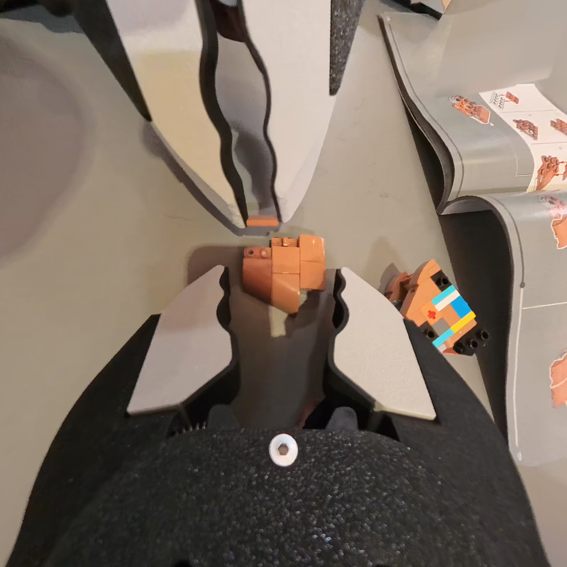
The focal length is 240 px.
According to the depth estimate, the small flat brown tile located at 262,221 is 120 mm from the camera.
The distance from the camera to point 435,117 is 172 mm.
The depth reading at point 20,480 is 113 mm.
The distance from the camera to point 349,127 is 178 mm.
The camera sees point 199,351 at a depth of 76 mm.
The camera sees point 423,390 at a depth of 67 mm.
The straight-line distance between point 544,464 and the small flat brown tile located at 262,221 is 218 mm.
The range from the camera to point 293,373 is 138 mm.
